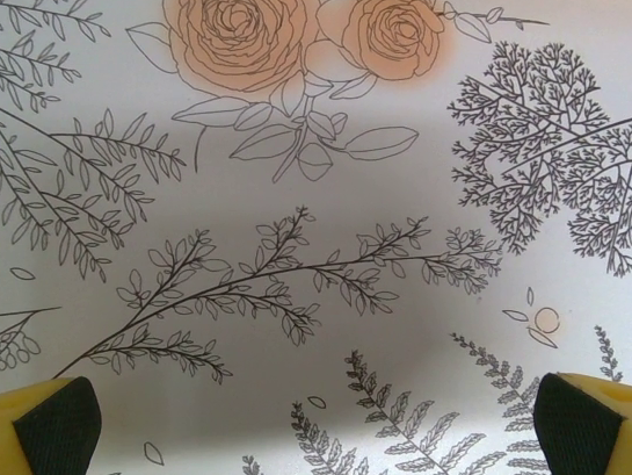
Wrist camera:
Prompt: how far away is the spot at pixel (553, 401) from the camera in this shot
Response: Around 8.9 cm.

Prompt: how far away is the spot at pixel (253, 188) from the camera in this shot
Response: Around 11.6 cm.

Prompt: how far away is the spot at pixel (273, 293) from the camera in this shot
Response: Around 11.7 cm.

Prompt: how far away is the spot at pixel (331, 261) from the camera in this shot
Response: Around 11.9 cm.

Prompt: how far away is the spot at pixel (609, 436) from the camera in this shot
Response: Around 7.3 cm.

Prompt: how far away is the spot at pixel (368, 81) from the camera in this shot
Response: Around 12.1 cm.

